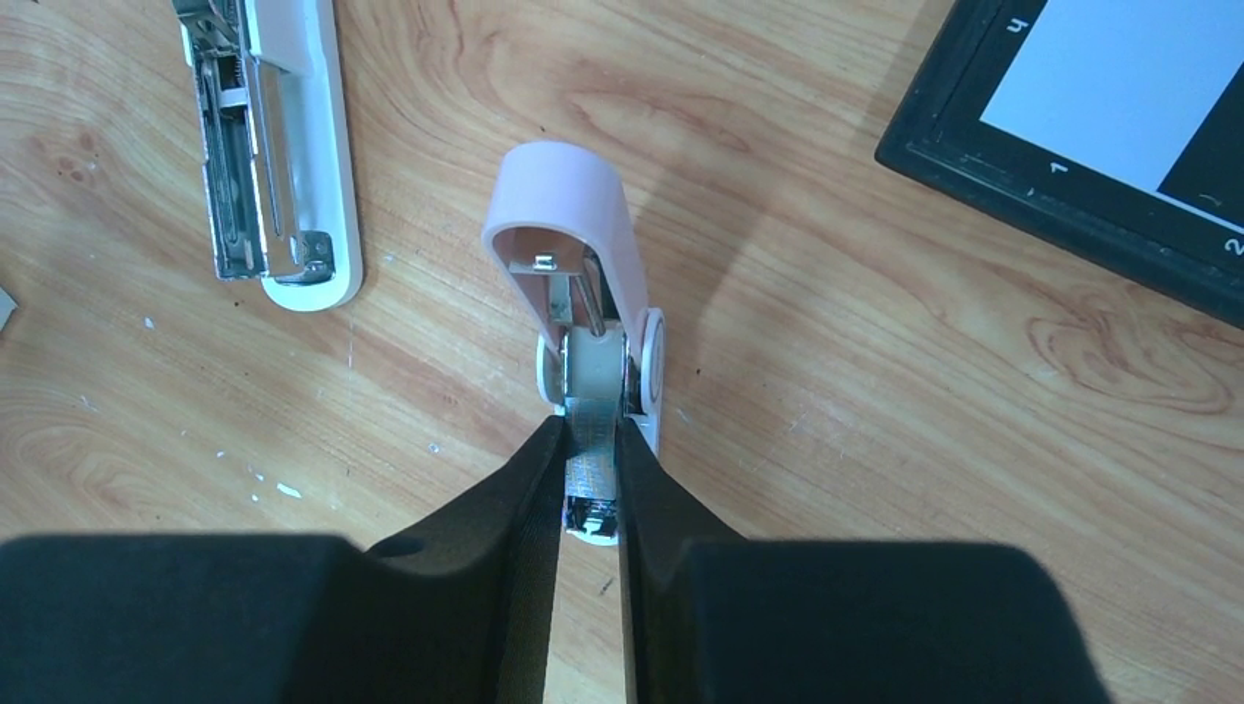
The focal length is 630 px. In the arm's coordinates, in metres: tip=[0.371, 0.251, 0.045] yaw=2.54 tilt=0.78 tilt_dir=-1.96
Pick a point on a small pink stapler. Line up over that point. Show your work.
Small pink stapler: pixel (559, 233)
Where the gripper would land: (592, 429)
Offset right in the image: about 0.006 m, after correcting for the viewing angle (in raw pixels, the point is left of the landing spot)
Offset up in the image: about 0.043 m
Image right, in the arm's axes = (cos(yaw), sin(yaw)) = (cos(2.54), sin(2.54)) = (-0.824, 0.566)
Image up, in the arm's axes = (-sin(yaw), cos(yaw)) = (-0.566, -0.824)
Move = offset right * image right + offset up * image up = 0.006 * (-0.824, 0.566) + 0.043 * (-0.566, -0.824) = (-0.029, -0.032) m
Target = tip + move = (0.371, 0.251) + (-0.029, -0.032) = (0.342, 0.219) m
Length of the move = sqrt((-0.029)^2 + (-0.032)^2) = 0.043 m
Already lined up (within 0.02 m)? 0.043 >= 0.02, so no
